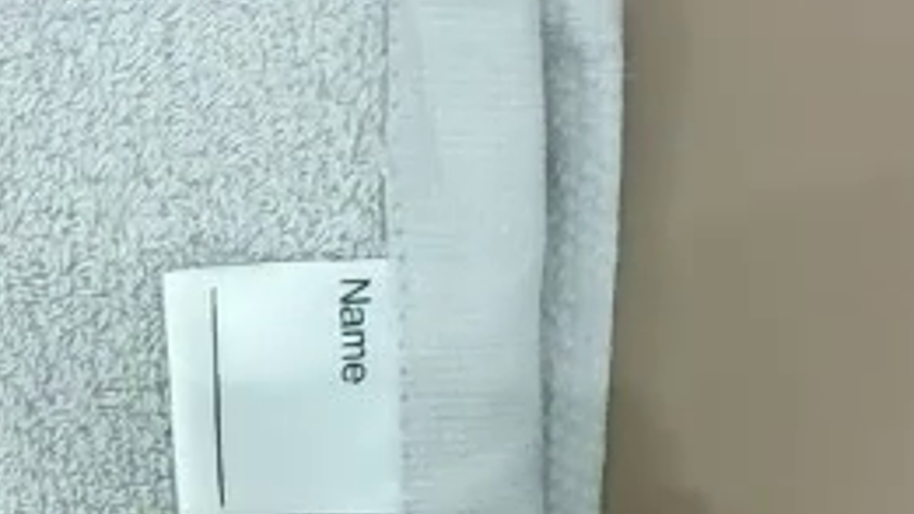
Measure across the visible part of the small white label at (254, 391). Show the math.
True size ~ 2.7 cm
Opposite edges: (172, 395), (396, 385)
Size in pixels = sqrt((396 - 172)**2 + (395 - 385)**2) = 224 px
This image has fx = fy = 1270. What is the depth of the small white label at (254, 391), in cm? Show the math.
Depth = focal length * true size / size in pixels = 1270 * 2.7 / 224 = 15.3 cm
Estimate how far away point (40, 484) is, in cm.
15.6
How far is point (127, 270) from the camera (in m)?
0.150
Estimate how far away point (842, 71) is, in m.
0.142
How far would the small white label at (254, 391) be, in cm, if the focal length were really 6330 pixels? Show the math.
Depth = focal length * true size / size in pixels = 6330 * 2.7 / 224 = 76.3 cm
